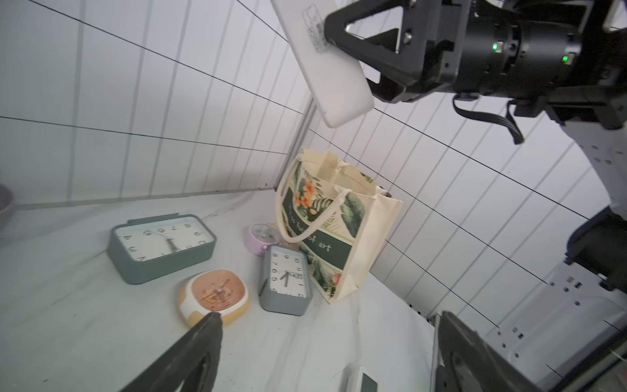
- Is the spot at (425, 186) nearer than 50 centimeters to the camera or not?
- No
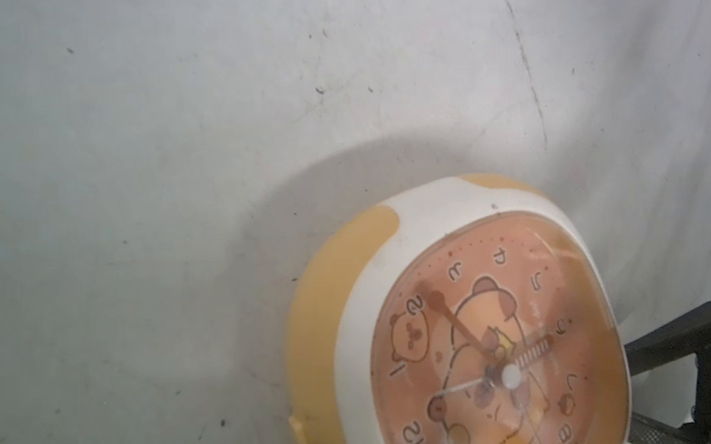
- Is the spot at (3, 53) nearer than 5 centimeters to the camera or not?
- No
